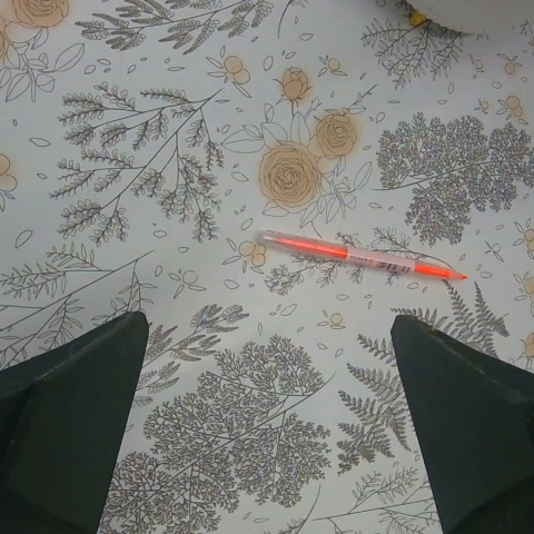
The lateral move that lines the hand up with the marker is 6.0 centimetres right.
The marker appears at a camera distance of 27.0 centimetres.
